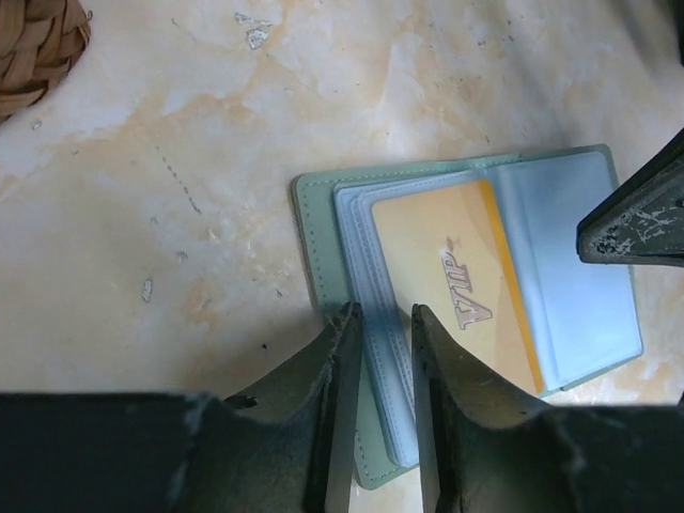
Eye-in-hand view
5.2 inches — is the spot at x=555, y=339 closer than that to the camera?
no

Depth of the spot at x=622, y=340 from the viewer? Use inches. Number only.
8.6

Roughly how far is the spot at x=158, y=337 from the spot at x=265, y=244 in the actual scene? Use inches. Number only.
1.6

